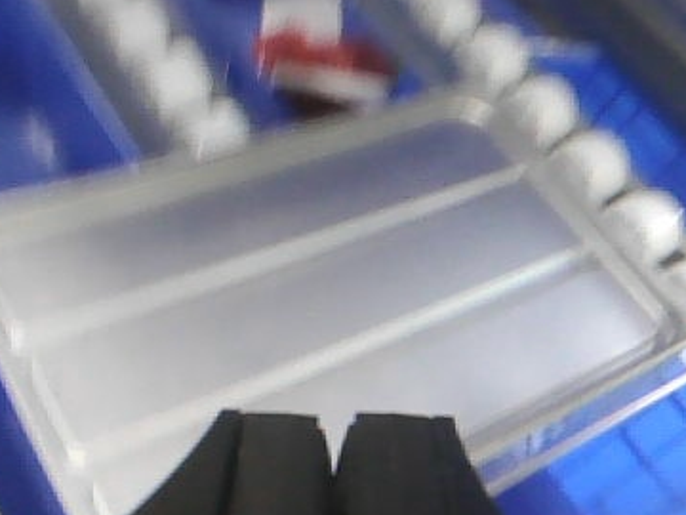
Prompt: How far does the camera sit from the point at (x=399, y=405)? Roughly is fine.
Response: The distance from the camera to the point at (x=399, y=405) is 11in.

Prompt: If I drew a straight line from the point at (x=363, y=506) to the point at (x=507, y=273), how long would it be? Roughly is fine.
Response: The actual distance between the point at (x=363, y=506) and the point at (x=507, y=273) is close to 10in.

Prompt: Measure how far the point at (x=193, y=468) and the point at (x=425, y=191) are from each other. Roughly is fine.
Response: The vector from the point at (x=193, y=468) to the point at (x=425, y=191) has a length of 10in.

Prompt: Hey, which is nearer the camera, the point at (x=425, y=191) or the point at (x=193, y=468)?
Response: In the depth comparison of the point at (x=425, y=191) and the point at (x=193, y=468), the closer one is the point at (x=193, y=468).

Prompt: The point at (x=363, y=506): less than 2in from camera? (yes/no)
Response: No

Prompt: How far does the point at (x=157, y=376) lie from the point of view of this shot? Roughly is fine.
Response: The camera is separated from the point at (x=157, y=376) by 11in.

